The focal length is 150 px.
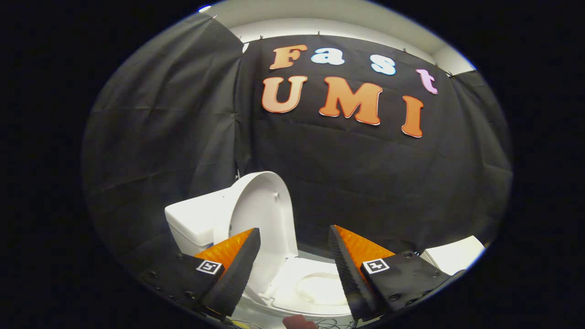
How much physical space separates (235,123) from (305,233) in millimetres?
1384

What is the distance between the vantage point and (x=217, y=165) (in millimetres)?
1187

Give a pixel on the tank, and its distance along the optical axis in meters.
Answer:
(194, 221), 0.204 meters

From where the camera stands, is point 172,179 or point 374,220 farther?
point 374,220

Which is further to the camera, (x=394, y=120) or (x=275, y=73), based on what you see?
(x=275, y=73)

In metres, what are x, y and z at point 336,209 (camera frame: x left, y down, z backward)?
(-0.322, 0.399, -1.127)

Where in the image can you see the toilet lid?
[265, 214]

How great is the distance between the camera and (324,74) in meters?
0.96

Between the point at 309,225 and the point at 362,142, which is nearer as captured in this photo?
the point at 362,142

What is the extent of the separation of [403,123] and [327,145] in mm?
643

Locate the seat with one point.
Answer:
(315, 288)

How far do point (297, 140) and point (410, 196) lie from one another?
106.3 centimetres

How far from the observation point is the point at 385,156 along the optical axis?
3.040 ft

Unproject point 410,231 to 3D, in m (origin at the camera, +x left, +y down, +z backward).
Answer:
(-1.018, 0.665, -0.882)

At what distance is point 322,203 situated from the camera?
116.0 cm

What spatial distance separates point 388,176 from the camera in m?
0.94

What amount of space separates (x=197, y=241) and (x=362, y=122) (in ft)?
3.71

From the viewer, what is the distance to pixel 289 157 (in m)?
1.20

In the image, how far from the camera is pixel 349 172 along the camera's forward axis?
3.432 ft

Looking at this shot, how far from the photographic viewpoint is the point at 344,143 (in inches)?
40.27
